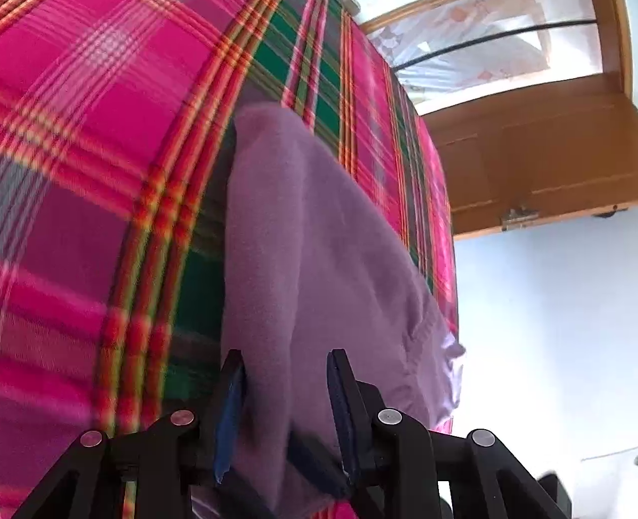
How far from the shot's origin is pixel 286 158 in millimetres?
159

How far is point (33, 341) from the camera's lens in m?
0.070

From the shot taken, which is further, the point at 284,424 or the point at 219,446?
the point at 284,424

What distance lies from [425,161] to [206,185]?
549mm

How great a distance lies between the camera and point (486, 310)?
4.556ft

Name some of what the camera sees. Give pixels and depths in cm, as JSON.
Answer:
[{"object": "bed", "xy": [42, 132], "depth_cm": 8.0}]

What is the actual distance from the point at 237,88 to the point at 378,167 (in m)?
0.213

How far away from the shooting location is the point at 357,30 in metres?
0.473

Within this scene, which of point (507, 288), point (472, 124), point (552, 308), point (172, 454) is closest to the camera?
point (172, 454)

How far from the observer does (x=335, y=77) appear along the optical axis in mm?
322

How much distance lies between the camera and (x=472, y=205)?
1.310 m

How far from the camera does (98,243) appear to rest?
10.0cm

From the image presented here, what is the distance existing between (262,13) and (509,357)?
1.577m

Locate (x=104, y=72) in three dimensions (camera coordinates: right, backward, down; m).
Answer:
(-0.102, -0.104, -0.095)

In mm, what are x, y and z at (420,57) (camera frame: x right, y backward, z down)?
(632, -1507, -1212)

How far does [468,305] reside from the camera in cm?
145.3

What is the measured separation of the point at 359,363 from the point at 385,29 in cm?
182.1

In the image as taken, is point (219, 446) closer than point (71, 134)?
Yes
